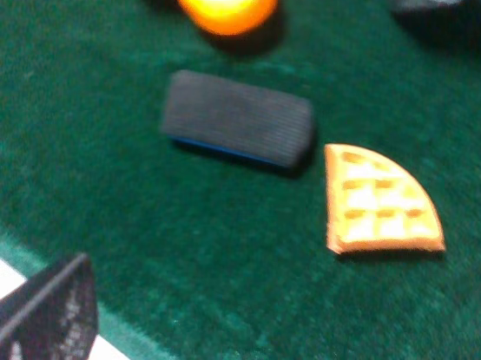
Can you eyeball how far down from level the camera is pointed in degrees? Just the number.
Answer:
83
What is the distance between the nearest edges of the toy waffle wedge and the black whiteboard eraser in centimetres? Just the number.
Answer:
1.2
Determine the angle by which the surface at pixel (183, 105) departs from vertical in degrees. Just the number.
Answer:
84
